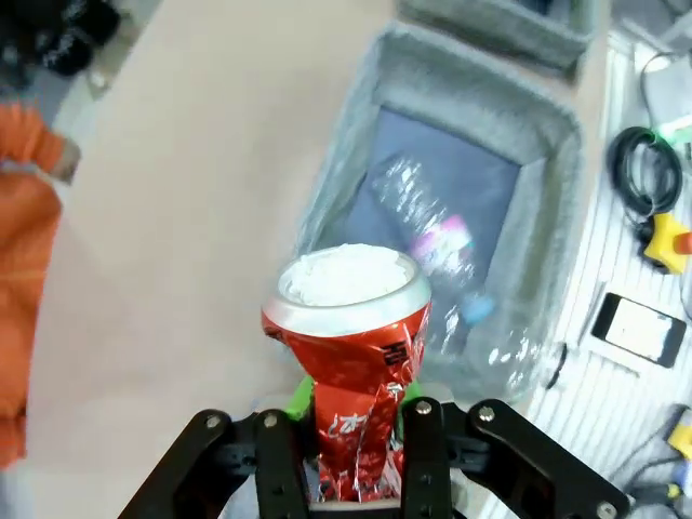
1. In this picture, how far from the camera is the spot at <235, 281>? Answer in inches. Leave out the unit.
15.3
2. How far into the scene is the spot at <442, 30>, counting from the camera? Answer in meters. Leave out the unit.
0.398
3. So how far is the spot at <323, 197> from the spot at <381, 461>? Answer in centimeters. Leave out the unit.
20.0
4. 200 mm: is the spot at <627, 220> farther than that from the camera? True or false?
true
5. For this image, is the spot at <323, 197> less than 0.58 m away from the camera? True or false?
true
